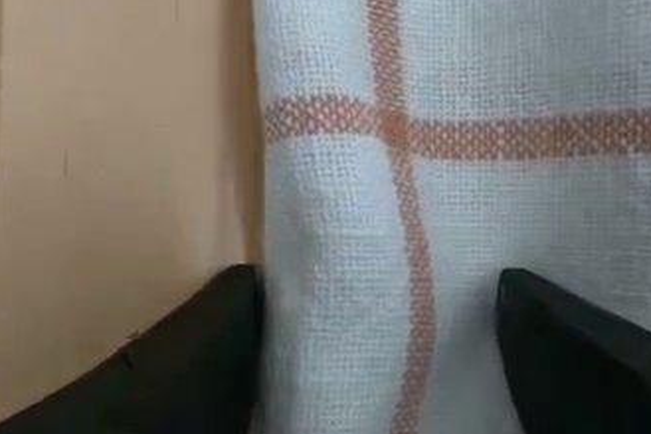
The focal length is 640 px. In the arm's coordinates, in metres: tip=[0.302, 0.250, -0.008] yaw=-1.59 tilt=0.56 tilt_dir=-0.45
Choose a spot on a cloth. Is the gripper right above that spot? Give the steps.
Cloth: pixel (378, 288)
Spot straight below the gripper: (386, 299)
Error right in the picture: about -0.005 m
Error up in the picture: about 0.002 m
Picture right, in the arm's axes = (cos(yaw), sin(yaw)) = (cos(-1.59), sin(-1.59)) = (-0.019, -1.000)
Picture up, in the arm's axes = (-sin(yaw), cos(yaw)) = (1.000, -0.019)
Move = error right * picture right + error up * picture up = -0.005 * (-0.019, -1.000) + 0.002 * (1.000, -0.019) = (0.002, 0.005) m
Target = tip + move = (0.302, 0.250) + (0.002, 0.005) = (0.304, 0.255) m
Length of the move = sqrt(0.002^2 + 0.005^2) = 0.005 m
Lined up (within 0.02 m)? 0.005 < 0.02, so yes
